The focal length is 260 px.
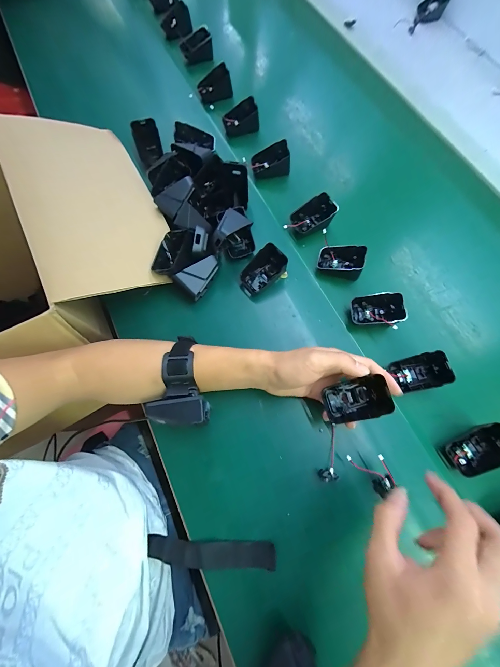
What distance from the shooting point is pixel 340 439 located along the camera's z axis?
13.12 inches

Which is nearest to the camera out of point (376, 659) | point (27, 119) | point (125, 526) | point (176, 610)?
point (376, 659)

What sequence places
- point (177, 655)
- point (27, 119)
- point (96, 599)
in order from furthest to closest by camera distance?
point (177, 655) → point (27, 119) → point (96, 599)

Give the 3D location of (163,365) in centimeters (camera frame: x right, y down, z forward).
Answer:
(-9.6, 3.6, 29.5)

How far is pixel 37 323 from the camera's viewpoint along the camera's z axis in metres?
0.31

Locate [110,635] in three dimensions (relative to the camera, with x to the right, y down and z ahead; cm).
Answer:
(-14.9, 32.5, 28.2)

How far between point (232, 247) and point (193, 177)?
0.15 m

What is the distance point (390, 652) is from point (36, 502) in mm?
319

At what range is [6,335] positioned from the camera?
0.30m

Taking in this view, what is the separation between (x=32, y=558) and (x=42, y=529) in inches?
0.88

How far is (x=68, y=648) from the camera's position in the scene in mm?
244

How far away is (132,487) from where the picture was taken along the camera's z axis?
14.47 inches

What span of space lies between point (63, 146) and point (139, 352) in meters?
0.44

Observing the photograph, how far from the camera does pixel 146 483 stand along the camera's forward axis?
0.41 m

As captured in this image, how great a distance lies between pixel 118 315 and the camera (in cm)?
39.9

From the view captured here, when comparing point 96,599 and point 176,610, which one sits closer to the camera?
point 96,599

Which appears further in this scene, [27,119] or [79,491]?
[27,119]

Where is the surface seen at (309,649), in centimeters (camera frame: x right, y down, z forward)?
(5.4, 28.6, 22.8)

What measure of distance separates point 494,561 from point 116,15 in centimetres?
136.9

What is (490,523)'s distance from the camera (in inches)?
7.75

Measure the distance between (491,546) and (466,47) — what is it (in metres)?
1.01

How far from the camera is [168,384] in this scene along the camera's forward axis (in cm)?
30.5
